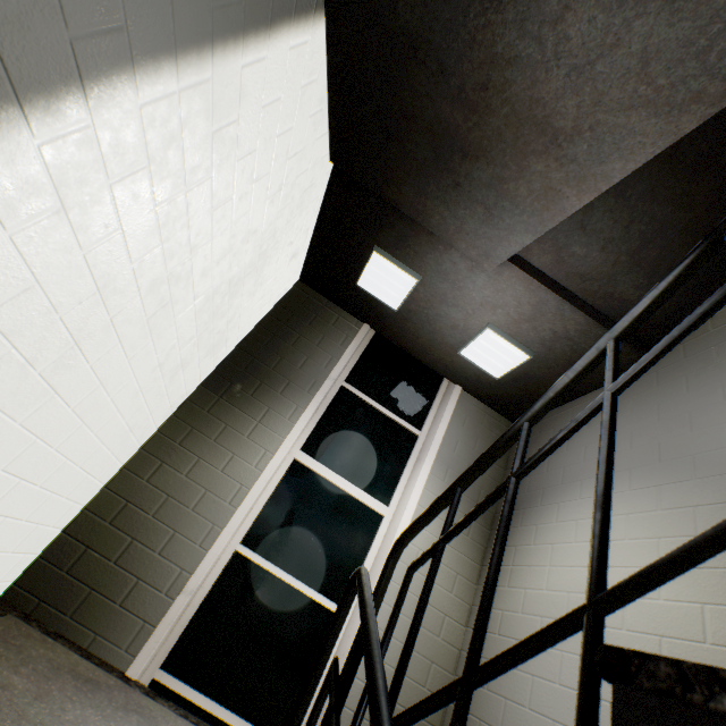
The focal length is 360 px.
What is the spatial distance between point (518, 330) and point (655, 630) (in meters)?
2.16

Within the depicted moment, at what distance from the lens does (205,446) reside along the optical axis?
2967 mm

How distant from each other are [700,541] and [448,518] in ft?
2.57

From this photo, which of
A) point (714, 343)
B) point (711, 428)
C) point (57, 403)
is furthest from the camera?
point (714, 343)

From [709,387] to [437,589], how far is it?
2.49 metres

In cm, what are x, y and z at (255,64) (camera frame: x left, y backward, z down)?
(43, -146, -120)

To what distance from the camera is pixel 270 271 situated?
3.09 meters

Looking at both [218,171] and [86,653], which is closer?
[218,171]

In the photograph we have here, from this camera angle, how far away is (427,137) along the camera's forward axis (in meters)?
1.97

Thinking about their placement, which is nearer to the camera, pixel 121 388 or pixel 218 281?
pixel 121 388

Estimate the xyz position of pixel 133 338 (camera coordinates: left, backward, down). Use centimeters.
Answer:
(116, -184, -12)

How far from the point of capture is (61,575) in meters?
2.33

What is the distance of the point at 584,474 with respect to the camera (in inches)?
112

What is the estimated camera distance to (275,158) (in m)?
2.03

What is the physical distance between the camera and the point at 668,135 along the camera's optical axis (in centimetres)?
128

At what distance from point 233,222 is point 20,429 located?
1373 mm

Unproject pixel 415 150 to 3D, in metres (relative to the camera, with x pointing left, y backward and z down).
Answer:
(-0.31, -2.11, -1.24)

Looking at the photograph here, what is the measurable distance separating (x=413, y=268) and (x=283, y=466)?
213 centimetres

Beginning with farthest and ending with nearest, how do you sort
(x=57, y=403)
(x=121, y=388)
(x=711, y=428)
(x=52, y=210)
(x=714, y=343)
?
(x=714, y=343) → (x=711, y=428) → (x=121, y=388) → (x=57, y=403) → (x=52, y=210)

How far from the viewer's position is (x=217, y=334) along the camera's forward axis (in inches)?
112

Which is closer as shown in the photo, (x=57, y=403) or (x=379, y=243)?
(x=57, y=403)

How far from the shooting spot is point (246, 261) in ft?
8.27

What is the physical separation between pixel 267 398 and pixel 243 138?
2166mm
